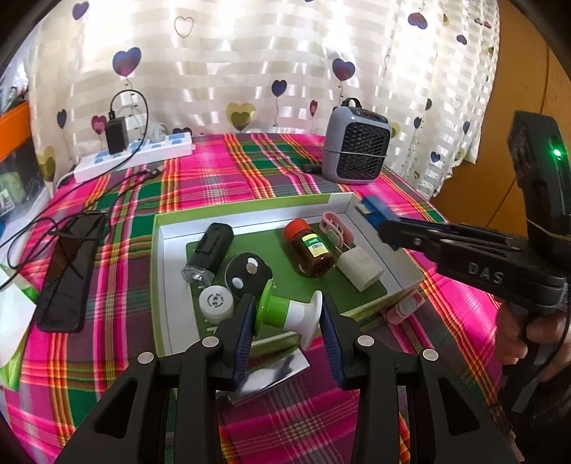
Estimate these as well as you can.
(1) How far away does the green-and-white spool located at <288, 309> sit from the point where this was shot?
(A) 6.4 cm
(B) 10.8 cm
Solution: B
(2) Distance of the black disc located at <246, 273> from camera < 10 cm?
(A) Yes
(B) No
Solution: B
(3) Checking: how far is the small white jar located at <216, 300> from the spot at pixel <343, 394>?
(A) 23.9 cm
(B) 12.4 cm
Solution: B
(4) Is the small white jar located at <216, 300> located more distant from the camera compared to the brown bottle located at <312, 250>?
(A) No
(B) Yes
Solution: A
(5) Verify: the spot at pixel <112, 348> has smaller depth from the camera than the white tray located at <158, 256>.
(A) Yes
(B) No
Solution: A
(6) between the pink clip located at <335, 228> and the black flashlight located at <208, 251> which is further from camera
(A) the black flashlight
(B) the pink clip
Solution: B
